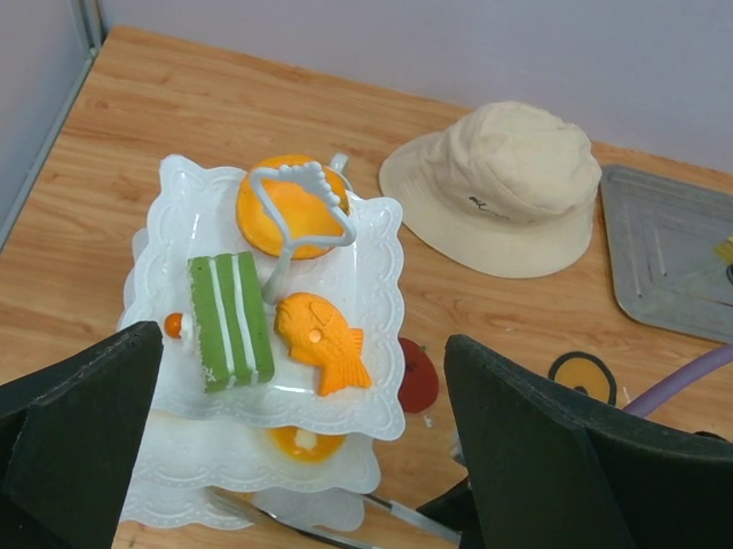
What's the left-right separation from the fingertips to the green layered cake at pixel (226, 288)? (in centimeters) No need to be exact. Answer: left: 4 cm
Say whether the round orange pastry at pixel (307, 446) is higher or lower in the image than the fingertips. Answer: lower
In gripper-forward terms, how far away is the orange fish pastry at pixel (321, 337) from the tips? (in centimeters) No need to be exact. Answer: 6 cm
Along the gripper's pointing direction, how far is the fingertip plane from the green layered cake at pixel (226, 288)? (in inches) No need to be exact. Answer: 3 in
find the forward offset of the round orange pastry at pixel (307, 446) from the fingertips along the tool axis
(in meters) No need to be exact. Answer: 0.05 m
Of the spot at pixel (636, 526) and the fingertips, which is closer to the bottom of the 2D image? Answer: the spot at pixel (636, 526)
